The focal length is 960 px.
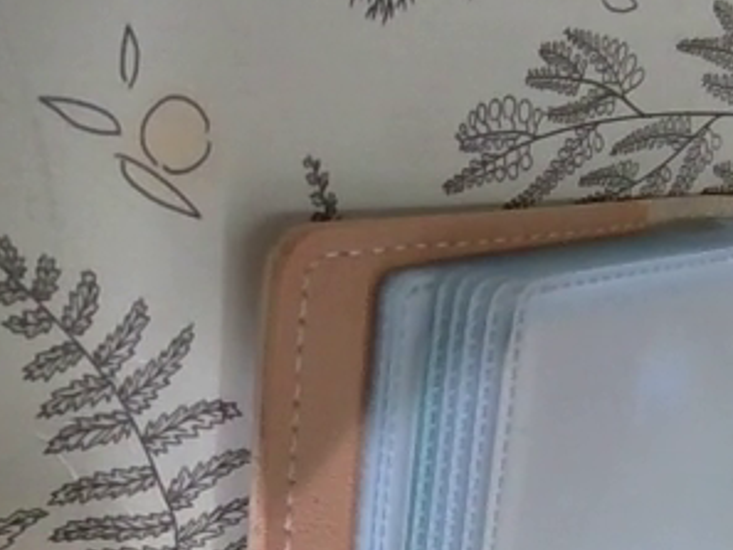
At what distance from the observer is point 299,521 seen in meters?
0.10

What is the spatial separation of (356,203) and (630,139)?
0.04m

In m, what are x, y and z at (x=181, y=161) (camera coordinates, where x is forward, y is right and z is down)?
(0.091, -0.018, -0.011)

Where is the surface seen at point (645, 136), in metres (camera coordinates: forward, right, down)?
(0.134, 0.036, -0.018)

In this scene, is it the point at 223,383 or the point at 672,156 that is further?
the point at 672,156

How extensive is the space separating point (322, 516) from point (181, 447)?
0.02 metres

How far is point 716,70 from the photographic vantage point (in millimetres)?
139

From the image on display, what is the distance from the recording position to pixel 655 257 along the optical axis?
0.12 metres

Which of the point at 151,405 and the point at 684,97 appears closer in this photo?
the point at 151,405

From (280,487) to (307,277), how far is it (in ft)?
0.07

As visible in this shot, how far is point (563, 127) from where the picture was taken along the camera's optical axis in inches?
4.85

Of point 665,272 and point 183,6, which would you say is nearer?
point 183,6

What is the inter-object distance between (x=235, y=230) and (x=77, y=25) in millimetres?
25

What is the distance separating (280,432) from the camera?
98 mm

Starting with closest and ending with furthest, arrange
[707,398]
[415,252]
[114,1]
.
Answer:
[114,1] → [415,252] → [707,398]

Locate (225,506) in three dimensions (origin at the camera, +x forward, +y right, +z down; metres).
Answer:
(0.103, -0.015, 0.026)

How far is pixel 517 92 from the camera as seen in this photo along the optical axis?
117mm

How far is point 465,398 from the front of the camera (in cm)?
10.5

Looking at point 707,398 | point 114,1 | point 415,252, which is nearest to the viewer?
point 114,1

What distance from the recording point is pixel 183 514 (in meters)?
0.10

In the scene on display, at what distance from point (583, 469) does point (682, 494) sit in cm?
2.2

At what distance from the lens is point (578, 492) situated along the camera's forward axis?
0.12 meters

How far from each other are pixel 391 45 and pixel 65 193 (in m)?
0.04
